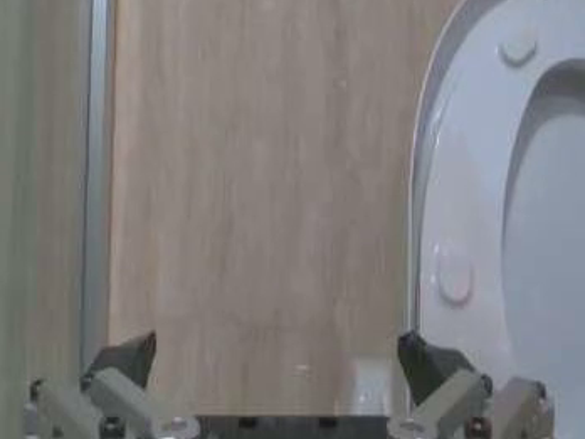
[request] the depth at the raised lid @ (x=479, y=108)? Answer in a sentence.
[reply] In camera coordinates, the raised lid @ (x=479, y=108) has a depth of 59 cm.
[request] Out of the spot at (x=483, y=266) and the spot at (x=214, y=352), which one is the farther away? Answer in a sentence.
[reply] Of the spot at (x=483, y=266) and the spot at (x=214, y=352), the more distant from the viewpoint is the spot at (x=214, y=352).
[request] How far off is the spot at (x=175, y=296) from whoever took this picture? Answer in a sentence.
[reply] Looking through the camera, the spot at (x=175, y=296) is about 85 cm away.
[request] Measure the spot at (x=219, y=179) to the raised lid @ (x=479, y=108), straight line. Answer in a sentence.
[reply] The Euclidean distance from the spot at (x=219, y=179) to the raised lid @ (x=479, y=108) measures 42 cm.
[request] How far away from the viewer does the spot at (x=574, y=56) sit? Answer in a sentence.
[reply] The spot at (x=574, y=56) appears at a camera distance of 60 cm.
